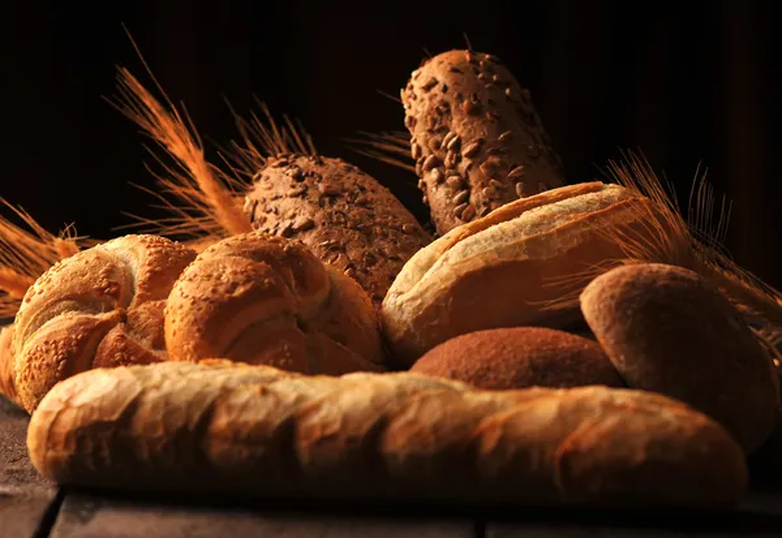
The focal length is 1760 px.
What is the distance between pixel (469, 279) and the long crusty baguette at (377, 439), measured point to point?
About 8.1 inches, straight-line.
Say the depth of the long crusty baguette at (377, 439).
34.1 inches from the camera.
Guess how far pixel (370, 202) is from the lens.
Approximately 48.8 inches.
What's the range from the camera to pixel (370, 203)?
Its depth is about 48.7 inches.
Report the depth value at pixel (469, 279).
Depth: 41.3 inches.
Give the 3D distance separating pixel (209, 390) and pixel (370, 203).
The distance is about 14.4 inches.
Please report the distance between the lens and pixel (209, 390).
Roughly 35.4 inches from the viewpoint.
